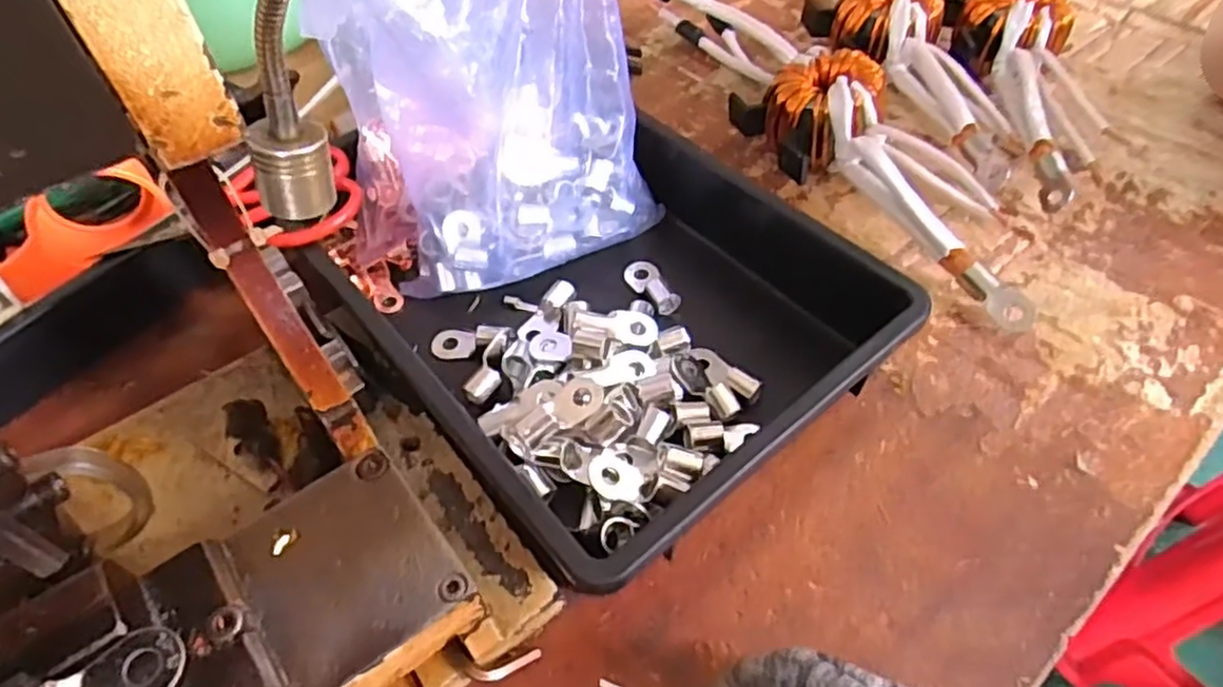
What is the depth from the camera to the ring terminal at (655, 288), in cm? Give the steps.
Opposite edges: (629, 264), (677, 309)
Real size across the line of sight ≈ 4.4 cm
Size in the image = √((677 − 629)² + (309 − 264)²) = 66 px
Focal length ≈ 720 px
Depth = focal length × real size / size in the image = 720 × 4.4 / 66 = 48.0 cm
